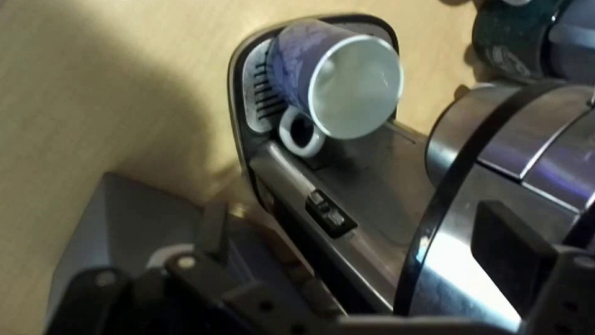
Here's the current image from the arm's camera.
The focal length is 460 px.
Query: how about the spot located at (295, 56), is it farther than 30 in from the camera
Reply YES or NO.
Result: NO
Query: Give the depth of the surface at (504, 144) relative to the camera. Reply in plain English.
Result: The surface at (504, 144) lies at roughly 7.7 in from the camera.
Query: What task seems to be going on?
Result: The robot seems to be using a coffee machine to make a drink.
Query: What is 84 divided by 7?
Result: 12
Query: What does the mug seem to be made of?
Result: Glazed ceramic
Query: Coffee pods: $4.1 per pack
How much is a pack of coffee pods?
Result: $4.1
Query: The surface at (172, 59) and the surface at (176, 243): which is further from the camera? Reply in plain English.
Result: Of the pair the surface at (172, 59) and the surface at (176, 243), the one farther out is the surface at (172, 59).
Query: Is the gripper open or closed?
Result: The gripper looks open, with its fingers spread apart.
